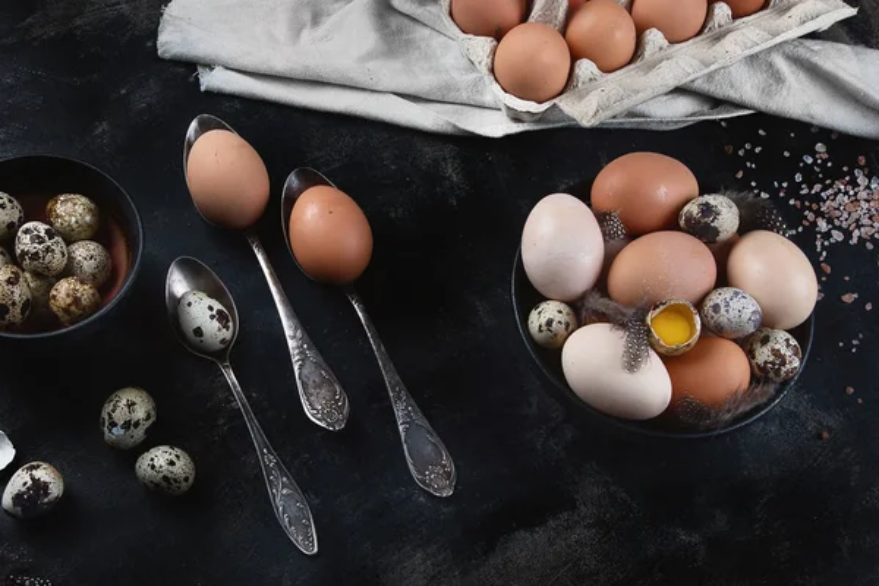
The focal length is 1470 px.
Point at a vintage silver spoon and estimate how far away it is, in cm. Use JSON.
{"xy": [405, 406], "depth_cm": 79.9}
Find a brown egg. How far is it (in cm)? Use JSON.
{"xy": [662, 270], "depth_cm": 76.0}
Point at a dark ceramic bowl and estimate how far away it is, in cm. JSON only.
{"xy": [648, 427], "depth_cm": 77.1}
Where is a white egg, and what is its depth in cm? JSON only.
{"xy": [613, 377], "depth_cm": 74.6}
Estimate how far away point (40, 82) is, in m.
0.883
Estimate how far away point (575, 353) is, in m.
0.758
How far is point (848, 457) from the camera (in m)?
0.811
